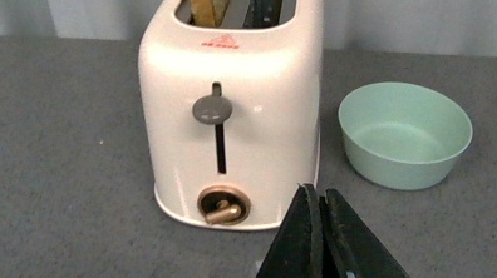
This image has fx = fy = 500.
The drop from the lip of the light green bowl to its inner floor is 4.6 cm.
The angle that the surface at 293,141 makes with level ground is 89°.
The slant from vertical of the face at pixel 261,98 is 8°.
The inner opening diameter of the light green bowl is 11.4 cm.
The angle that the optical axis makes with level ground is 37°.
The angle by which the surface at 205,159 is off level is 88°.
